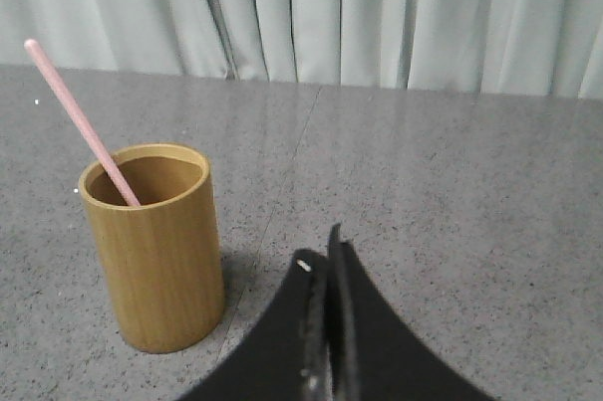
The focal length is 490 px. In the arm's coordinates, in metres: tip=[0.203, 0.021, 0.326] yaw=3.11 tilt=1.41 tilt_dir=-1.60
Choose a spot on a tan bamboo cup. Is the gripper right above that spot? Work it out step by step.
Tan bamboo cup: at (153, 247)
Going straight down, the gripper lands: below the picture
Error right in the picture ≈ -0.110 m
Error up in the picture ≈ 0.152 m
Picture right, in the arm's axes = (cos(yaw), sin(yaw)) = (cos(3.11), sin(3.11)) = (-1.000, 0.032)
Picture up, in the arm's axes = (-sin(yaw), cos(yaw)) = (-0.032, -1.000)
Move = error right · picture right + error up · picture up = -0.110 · (-1.000, 0.032) + 0.152 · (-0.032, -1.000) = (0.105, -0.156) m
Target = tip + move = (0.203, 0.021) + (0.105, -0.156) = (0.308, -0.135) m
Length of the move = √(0.105² + (-0.156)²) = 0.188 m
Lined up (within 0.02 m)? 0.188 ≥ 0.02, so no
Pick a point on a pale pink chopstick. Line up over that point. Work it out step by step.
Pale pink chopstick: at (80, 121)
Going straight down, the gripper lands: below the picture
Error right in the picture ≈ -0.161 m
Error up in the picture ≈ 0.204 m
Picture right, in the arm's axes = (cos(yaw), sin(yaw)) = (cos(3.11), sin(3.11)) = (-1.000, 0.032)
Picture up, in the arm's axes = (-sin(yaw), cos(yaw)) = (-0.032, -1.000)
Move = error right · picture right + error up · picture up = -0.161 · (-1.000, 0.032) + 0.204 · (-0.032, -1.000) = (0.154, -0.209) m
Target = tip + move = (0.203, 0.021) + (0.154, -0.209) = (0.357, -0.188) m
Length of the move = √(0.154² + (-0.209)²) = 0.260 m
Lined up already (within 0.02 m)? 0.260 ≥ 0.02, so no
